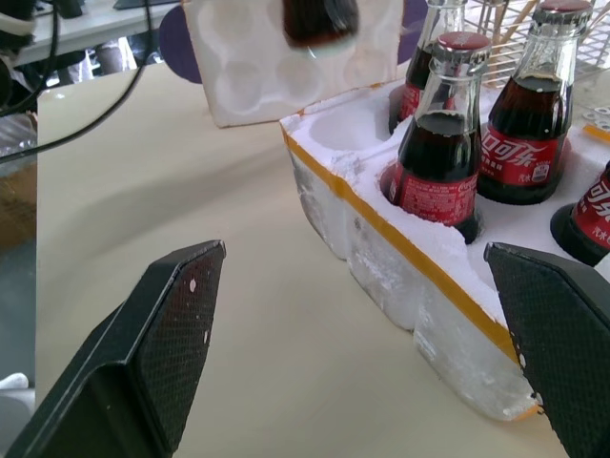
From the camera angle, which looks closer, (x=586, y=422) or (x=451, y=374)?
(x=586, y=422)

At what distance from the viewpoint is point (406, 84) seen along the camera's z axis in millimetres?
312

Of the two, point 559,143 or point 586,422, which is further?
point 559,143

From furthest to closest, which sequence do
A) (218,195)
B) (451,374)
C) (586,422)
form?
(218,195) > (451,374) > (586,422)

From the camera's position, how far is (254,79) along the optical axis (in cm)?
47.6

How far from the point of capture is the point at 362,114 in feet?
1.073

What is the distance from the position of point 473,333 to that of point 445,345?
34 millimetres

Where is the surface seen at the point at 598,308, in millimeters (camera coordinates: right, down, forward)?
(51, 14, 63)

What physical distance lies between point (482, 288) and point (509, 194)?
11.2 centimetres

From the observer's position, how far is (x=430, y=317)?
215mm

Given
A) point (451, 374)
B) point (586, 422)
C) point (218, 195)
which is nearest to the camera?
point (586, 422)

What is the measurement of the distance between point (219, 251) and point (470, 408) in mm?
215

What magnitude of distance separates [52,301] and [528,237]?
385mm

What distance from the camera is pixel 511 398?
7.38 inches

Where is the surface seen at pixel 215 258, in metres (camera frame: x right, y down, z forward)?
(-0.021, 0.008, 0.095)

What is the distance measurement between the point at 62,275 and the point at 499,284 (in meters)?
0.382

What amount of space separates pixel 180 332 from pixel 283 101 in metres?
0.464

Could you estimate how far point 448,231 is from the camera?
20.3 centimetres

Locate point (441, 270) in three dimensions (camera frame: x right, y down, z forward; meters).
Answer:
(0.069, 0.021, 0.183)

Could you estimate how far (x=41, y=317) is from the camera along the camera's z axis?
1.058 feet

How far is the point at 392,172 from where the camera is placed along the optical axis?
24.5cm

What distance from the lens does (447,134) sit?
0.663 ft

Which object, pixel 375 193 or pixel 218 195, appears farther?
pixel 218 195
